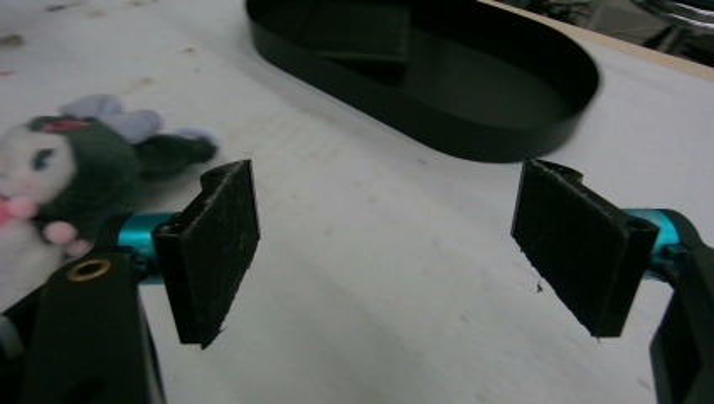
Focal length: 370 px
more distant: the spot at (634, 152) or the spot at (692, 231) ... the spot at (634, 152)
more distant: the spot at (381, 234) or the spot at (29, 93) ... the spot at (29, 93)
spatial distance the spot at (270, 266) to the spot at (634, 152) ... 247 mm
